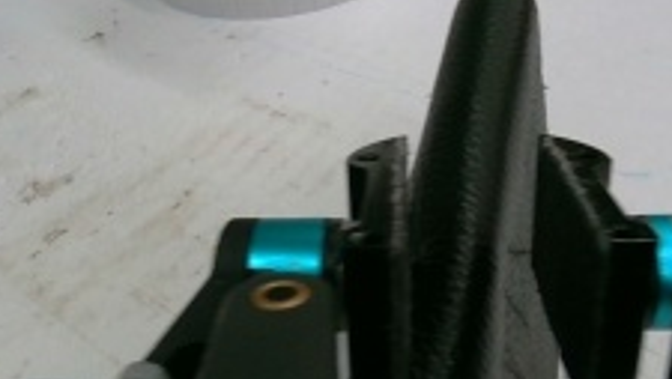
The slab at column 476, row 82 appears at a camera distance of 0.149 m.
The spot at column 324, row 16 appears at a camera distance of 0.345 m.
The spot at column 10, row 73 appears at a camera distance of 0.353 m.
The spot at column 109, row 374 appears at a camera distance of 0.210 m.
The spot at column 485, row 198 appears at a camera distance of 0.114 m.
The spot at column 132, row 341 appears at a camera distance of 0.217 m.
